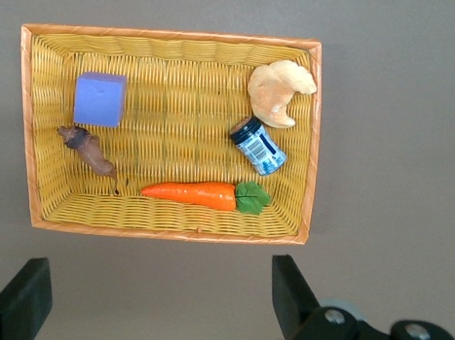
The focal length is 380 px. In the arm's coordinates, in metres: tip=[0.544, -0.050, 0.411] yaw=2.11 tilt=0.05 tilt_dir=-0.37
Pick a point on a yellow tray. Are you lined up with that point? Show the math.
Yellow tray: at (172, 36)
Where the gripper would land: (189, 124)
Gap right in the image: about -0.019 m
Gap up in the image: about 0.124 m
Image right, in the arm's axes = (cos(yaw), sin(yaw)) = (cos(2.11), sin(2.11)) = (-0.513, 0.858)
Image up, in the arm's axes = (-sin(yaw), cos(yaw)) = (-0.858, -0.513)
Move = gap right * image right + gap up * image up = -0.019 * (-0.513, 0.858) + 0.124 * (-0.858, -0.513) = (-0.097, -0.080) m
New position = tip + move = (0.544, -0.050) + (-0.097, -0.080) = (0.447, -0.130) m
Distance to move = sqrt((-0.097)^2 + (-0.080)^2) = 0.126 m
Lined up (within 0.02 m)? 0.126 >= 0.02, so no
